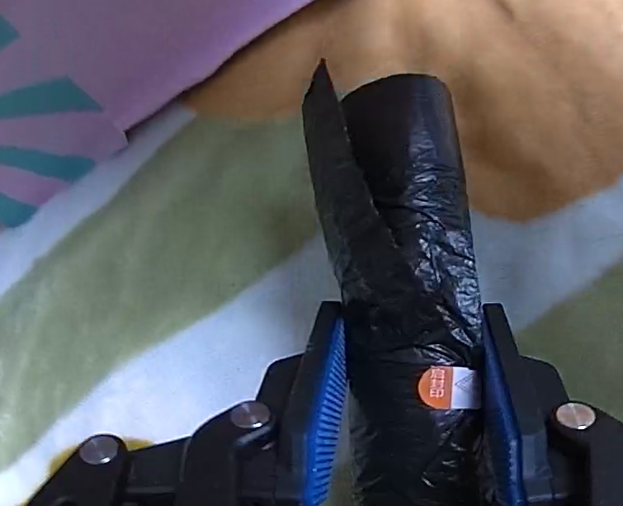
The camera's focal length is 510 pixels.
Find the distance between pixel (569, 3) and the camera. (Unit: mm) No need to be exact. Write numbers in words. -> One hundred fifty-one millimetres
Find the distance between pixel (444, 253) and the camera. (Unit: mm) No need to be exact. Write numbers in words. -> One hundred six millimetres
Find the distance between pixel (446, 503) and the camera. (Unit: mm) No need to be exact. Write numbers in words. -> Ninety-one millimetres
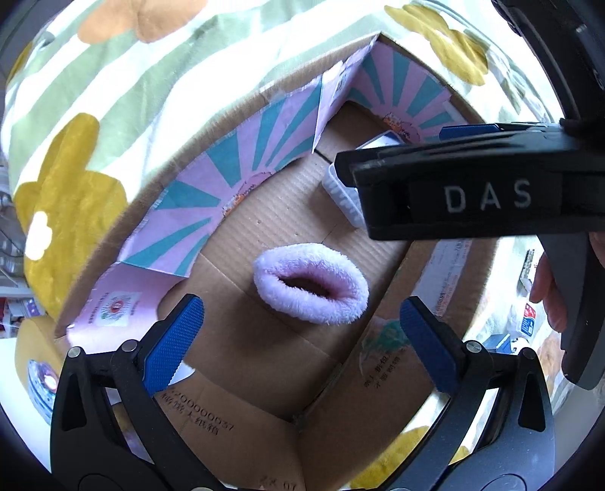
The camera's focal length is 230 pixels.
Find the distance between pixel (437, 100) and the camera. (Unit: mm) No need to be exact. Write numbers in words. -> One hundred sixty millimetres
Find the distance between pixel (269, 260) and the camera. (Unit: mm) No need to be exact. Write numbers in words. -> One hundred forty millimetres
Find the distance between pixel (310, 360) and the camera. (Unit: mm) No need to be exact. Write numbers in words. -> One hundred seventy-one millimetres
